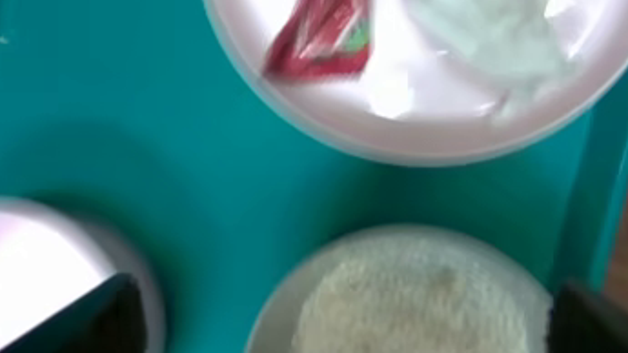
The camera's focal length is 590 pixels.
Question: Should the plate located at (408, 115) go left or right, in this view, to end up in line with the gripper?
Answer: left

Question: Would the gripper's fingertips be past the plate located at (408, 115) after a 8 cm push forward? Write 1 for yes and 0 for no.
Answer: 0

